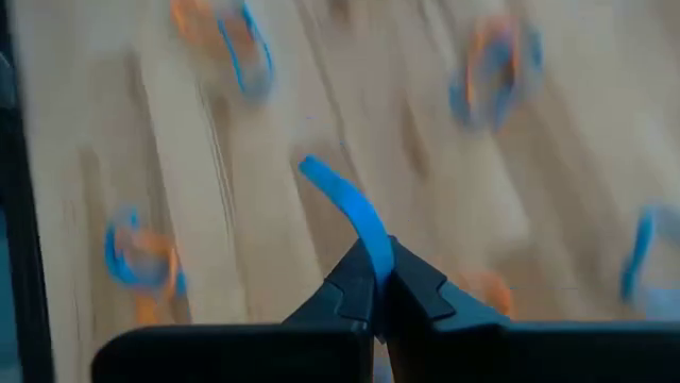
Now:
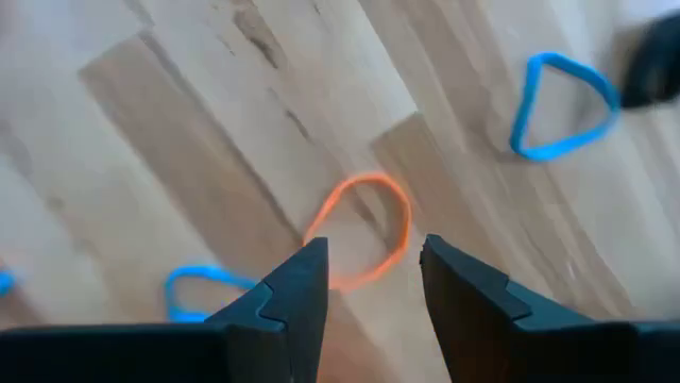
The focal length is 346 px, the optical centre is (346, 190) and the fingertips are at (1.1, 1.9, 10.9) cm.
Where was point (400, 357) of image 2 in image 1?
out of view
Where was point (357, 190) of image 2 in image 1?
[466, 282]
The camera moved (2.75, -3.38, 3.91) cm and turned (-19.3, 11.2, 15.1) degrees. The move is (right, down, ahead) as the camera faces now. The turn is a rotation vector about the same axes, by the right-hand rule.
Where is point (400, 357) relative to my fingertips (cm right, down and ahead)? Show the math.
Same point in image 1: out of view, so can't triangulate
Depth: about 20.0 cm
Right of the camera = (x - centre x) * depth / focal length = (400 - 346) * 20.0 / 346 = 3.1 cm
Down from the camera = (y - centre y) * depth / focal length = (357 - 190) * 20.0 / 346 = 9.7 cm
From the fingertips = (right, down, depth) - fingertips = (3.1, 9.7, 20.0) - (1.1, 1.9, 10.9) = (2.0, 7.8, 9.1) cm
Would closing now pinch that exact spot? no
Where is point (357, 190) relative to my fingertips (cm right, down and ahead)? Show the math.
Same point in image 1: (466, 282)
Lens distortion: small
Without the rotation = (466, 282) rotated by (19.3, -11.2, -15.1) degrees = (396, 139)
Disparity in y = 139 - 190 = -51 px
Pixels from centre = 139 - 190 = -51 px
Depth = (focal length * move down - pixels from centre * move ahead) / disparity = (346 * (-3.38) - (-51) * 3.91) / (-51) = (-1169.48 - (-199.41)) / (-51) = -970.07 / (-51) = 19.0 cm
Right of the camera = (x - centre x) * depth / focal length = (357 - 346) * 19.0 / 346 = 0.6 cm
Down from the camera = (y - centre y) * depth / focal length = (190 - 190) * 19.0 / 346 = 0.0 cm
From the fingertips = (right, down, depth) - fingertips = (0.6, 0.0, 19.0) - (1.1, 1.9, 10.9) = (-0.5, -1.9, 8.1) cm
Would closing now pinch that exact spot? no
